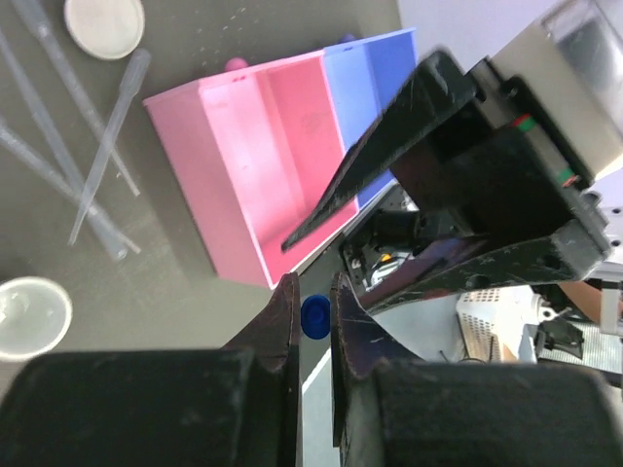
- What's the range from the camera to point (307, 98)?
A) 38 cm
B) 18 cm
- A
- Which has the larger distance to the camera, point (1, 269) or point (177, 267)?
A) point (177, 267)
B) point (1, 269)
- A
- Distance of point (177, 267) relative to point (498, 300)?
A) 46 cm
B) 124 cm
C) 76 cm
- C
